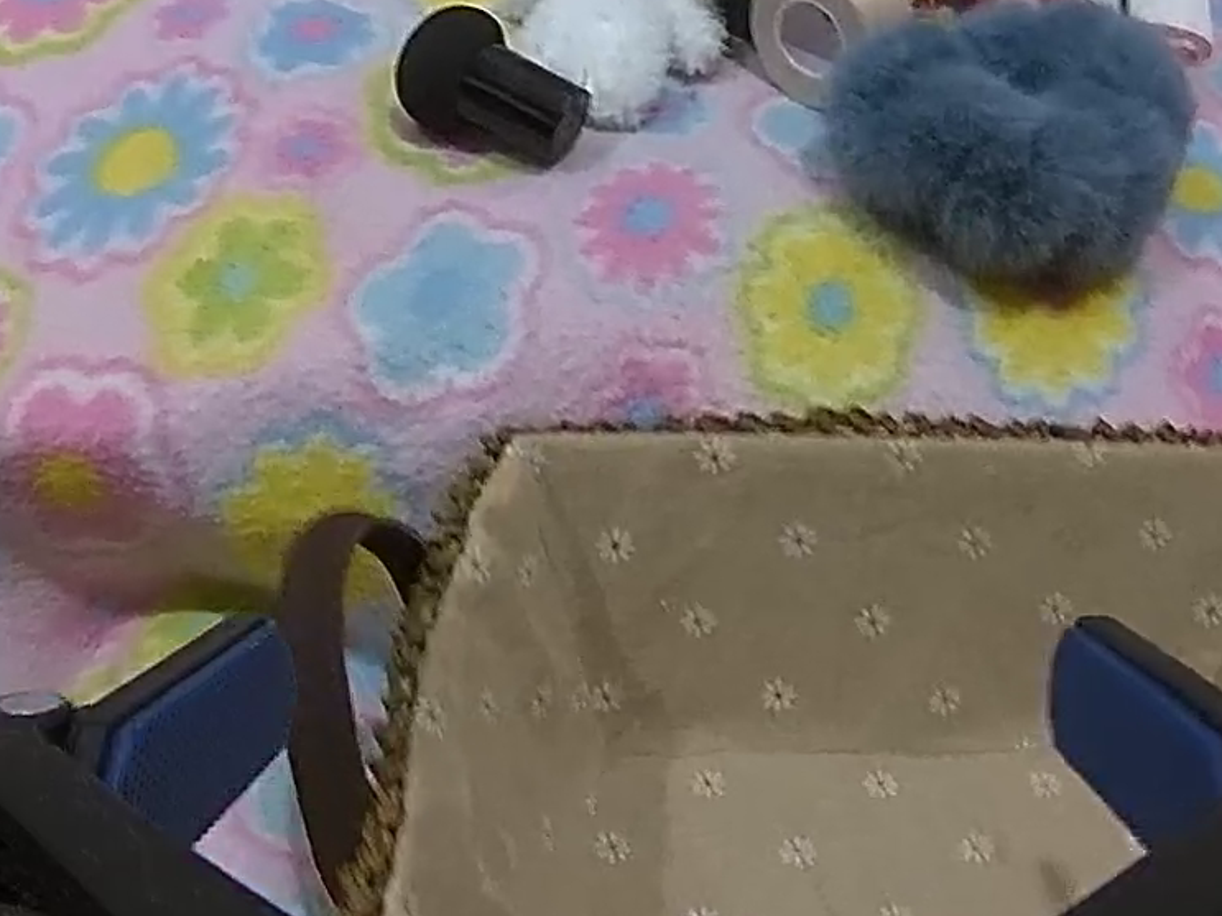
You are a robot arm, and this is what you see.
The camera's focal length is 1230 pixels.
(1) Is the fluffy blue scrunchie lost if only the right half of the frame is kept?
Solution: No.
(2) If the fluffy blue scrunchie tows the black foam-tipped microphone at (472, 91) behind it, which way is the pair heading in the image, right or left?
Solution: Right.
